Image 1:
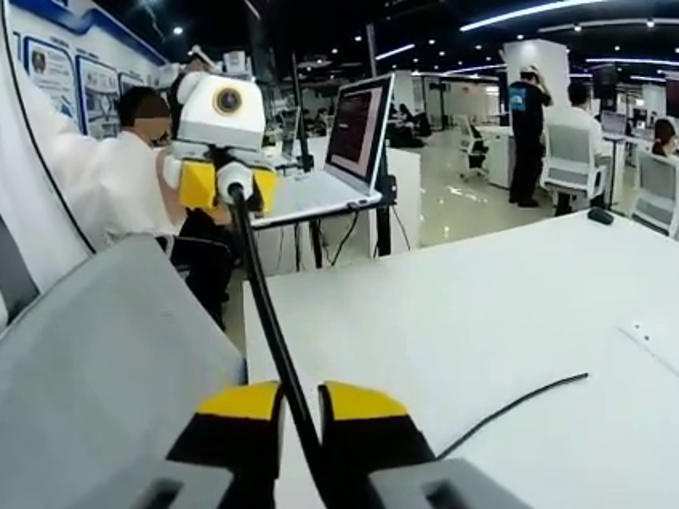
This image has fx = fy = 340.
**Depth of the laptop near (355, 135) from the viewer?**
73.3cm

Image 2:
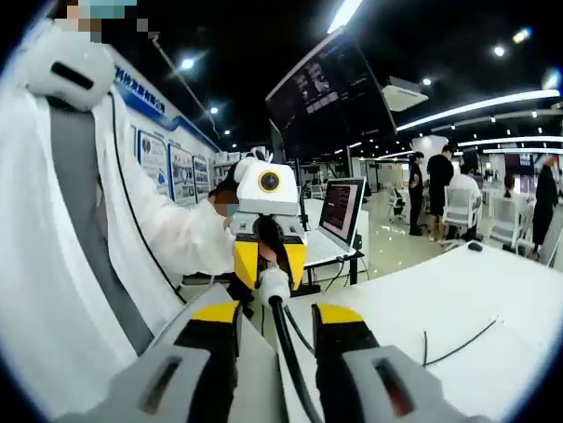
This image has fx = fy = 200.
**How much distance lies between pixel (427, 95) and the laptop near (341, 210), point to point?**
323.1cm

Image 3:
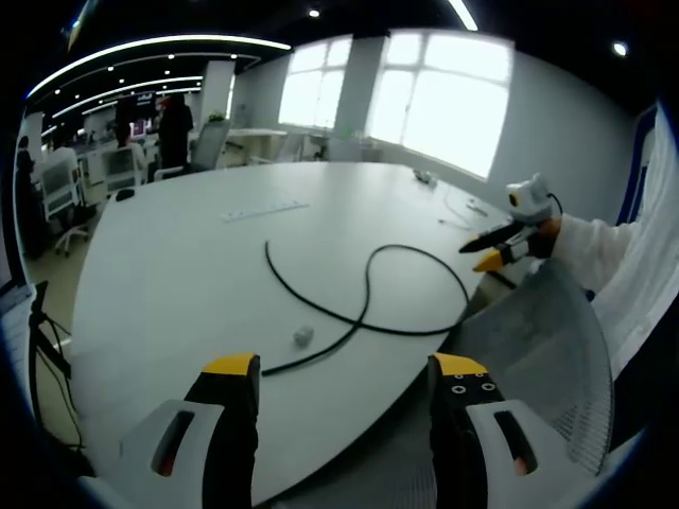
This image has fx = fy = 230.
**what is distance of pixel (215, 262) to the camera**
41.0cm

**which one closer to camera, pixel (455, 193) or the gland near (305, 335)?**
the gland near (305, 335)

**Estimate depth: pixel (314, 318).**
35.1cm

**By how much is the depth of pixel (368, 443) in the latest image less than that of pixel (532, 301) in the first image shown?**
31.9cm

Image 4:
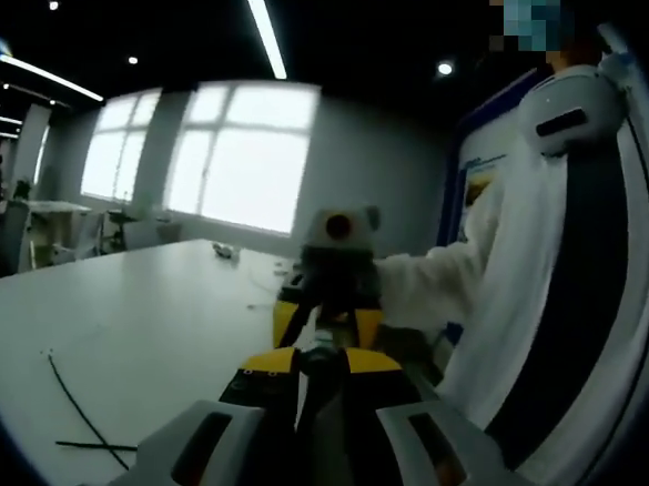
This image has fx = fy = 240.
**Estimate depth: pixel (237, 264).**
148.2cm

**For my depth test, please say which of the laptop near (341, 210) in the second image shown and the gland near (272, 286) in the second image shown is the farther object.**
the laptop

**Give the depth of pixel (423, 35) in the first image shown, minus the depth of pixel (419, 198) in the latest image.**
207.0cm

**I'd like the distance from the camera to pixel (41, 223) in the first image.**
22.2cm

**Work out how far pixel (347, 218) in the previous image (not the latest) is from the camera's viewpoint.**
70.4cm

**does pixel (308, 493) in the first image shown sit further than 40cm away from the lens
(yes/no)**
no

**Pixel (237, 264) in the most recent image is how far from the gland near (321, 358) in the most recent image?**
150.0cm

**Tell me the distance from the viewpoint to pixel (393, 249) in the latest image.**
243.4cm

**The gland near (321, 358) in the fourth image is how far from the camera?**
9.8cm

